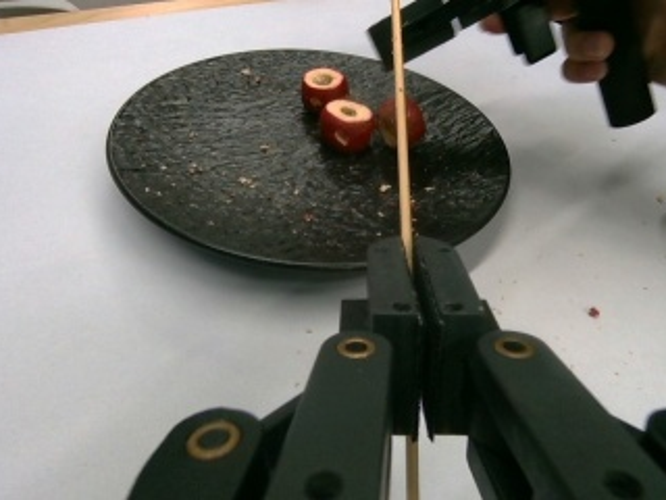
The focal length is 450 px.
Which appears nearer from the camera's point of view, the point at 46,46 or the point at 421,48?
the point at 421,48

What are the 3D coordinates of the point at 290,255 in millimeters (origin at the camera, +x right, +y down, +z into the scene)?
(-17, 2, 180)

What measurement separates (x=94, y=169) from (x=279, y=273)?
122 mm

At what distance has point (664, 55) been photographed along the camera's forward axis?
229 millimetres

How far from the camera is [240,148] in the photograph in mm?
249

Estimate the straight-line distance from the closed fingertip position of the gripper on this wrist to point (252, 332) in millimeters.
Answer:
86

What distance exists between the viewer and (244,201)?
0.217m

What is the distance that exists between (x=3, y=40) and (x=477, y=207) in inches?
13.98

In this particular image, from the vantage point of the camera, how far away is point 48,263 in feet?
0.644

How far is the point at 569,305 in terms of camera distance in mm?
201

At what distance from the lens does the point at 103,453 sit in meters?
0.144

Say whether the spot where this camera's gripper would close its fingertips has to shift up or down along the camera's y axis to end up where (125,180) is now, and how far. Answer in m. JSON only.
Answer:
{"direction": "up", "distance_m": 0.038}

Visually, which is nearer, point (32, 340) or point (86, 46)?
point (32, 340)

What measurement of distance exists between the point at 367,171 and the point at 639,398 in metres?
0.163

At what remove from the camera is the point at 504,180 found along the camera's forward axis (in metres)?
0.228

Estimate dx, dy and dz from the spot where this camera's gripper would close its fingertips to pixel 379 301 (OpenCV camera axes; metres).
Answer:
(-0.009, 0.002, -0.031)

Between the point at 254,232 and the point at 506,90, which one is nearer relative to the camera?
the point at 254,232

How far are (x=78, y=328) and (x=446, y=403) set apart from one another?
0.494 ft

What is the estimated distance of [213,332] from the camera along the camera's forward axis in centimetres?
17.8

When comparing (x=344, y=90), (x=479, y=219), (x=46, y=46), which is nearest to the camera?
(x=479, y=219)

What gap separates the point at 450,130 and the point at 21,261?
0.746 ft

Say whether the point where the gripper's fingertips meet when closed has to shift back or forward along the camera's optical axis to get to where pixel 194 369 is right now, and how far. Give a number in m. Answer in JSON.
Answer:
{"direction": "forward", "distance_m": 0.053}

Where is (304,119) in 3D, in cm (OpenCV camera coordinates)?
(-1.7, -8.0, 27.8)

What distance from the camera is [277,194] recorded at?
8.85 inches

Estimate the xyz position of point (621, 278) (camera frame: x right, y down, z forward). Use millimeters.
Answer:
(144, 14, 215)

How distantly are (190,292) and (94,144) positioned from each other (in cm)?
12.6

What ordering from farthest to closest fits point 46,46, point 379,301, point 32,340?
point 46,46, point 32,340, point 379,301
